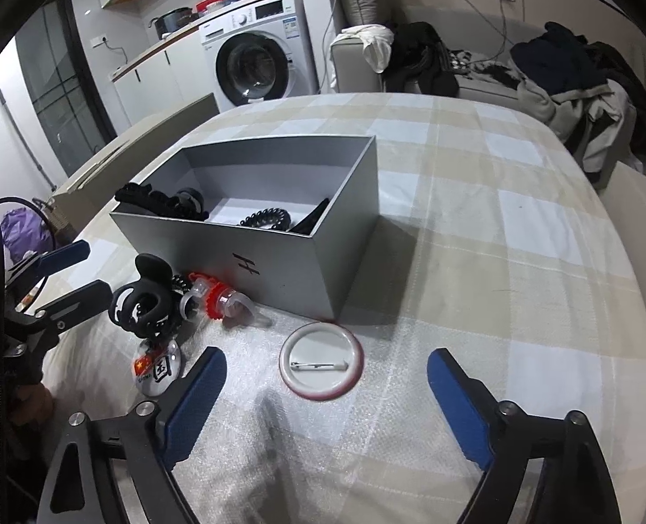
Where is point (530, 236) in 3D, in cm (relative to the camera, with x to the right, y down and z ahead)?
(15.7, -2.1, 16.5)

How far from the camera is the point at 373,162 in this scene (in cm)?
16.3

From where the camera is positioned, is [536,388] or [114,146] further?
[114,146]

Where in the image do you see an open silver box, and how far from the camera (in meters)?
(276,268), 0.128 meters

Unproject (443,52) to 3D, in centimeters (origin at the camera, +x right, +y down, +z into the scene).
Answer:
(53.2, -95.1, 88.0)

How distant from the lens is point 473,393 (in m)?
0.071

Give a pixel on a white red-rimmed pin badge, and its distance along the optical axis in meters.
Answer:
(321, 367), 0.132 meters

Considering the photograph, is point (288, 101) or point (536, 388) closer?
point (536, 388)

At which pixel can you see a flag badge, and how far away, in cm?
[158, 370], 13.7 cm

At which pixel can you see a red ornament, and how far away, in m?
(216,296), 0.154 m

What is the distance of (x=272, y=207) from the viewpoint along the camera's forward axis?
9.11 inches

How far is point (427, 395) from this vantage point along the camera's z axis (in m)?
0.113

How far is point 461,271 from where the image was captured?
15.7 centimetres

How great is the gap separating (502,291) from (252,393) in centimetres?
15.6

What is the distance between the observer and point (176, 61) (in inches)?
49.04

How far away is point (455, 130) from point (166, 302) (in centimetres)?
36.2

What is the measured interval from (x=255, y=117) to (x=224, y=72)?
3.750ft

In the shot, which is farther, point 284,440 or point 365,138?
point 365,138

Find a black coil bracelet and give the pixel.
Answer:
(265, 219)

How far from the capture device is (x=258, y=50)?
41.82 inches

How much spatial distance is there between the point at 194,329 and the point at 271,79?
1.450m

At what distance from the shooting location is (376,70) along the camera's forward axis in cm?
84.8
